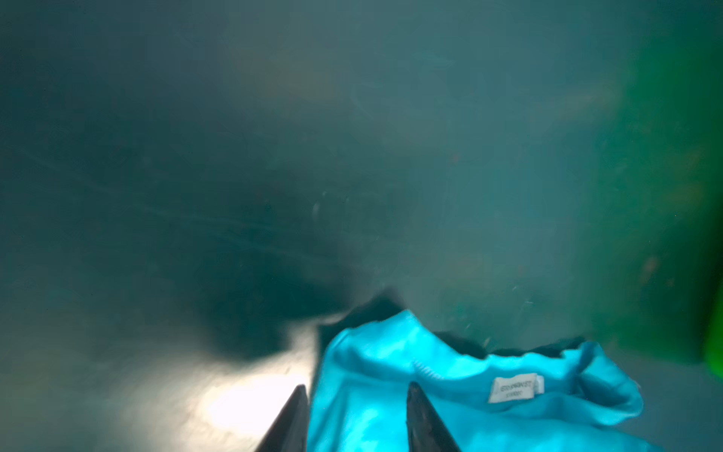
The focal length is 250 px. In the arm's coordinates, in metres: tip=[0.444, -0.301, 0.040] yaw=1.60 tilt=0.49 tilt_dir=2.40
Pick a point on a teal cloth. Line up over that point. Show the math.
Teal cloth: pixel (380, 355)
Where the gripper would land: (338, 347)
Error right in the picture ≈ 0.018 m
Error up in the picture ≈ -0.004 m
Picture right, in the arm's axes = (cos(yaw), sin(yaw)) = (cos(1.60), sin(1.60)) = (-0.029, 1.000)
Picture up, in the arm's axes = (-sin(yaw), cos(yaw)) = (-1.000, -0.029)
Move = error right × picture right + error up × picture up = 0.018 × (-0.029, 1.000) + (-0.004) × (-1.000, -0.029) = (0.003, 0.018) m
Goal = tip + move = (0.444, -0.301) + (0.003, 0.018) = (0.447, -0.283) m
Length of the move = √(0.003² + 0.018²) = 0.018 m
Already lined up (within 0.02 m)? 0.018 < 0.02, so yes
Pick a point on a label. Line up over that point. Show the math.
Label: pixel (518, 388)
Where the gripper would land: (338, 347)
Error right in the picture ≈ 0.112 m
Error up in the picture ≈ -0.045 m
Picture right, in the arm's axes = (cos(yaw), sin(yaw)) = (cos(1.60), sin(1.60)) = (-0.029, 1.000)
Picture up, in the arm's axes = (-sin(yaw), cos(yaw)) = (-1.000, -0.029)
Move = error right × picture right + error up × picture up = 0.112 × (-0.029, 1.000) + (-0.045) × (-1.000, -0.029) = (0.042, 0.113) m
Goal = tip + move = (0.444, -0.301) + (0.042, 0.113) = (0.486, -0.188) m
Length of the move = √(0.042² + 0.113²) = 0.121 m
Already lined up (within 0.02 m)? 0.121 ≥ 0.02, so no
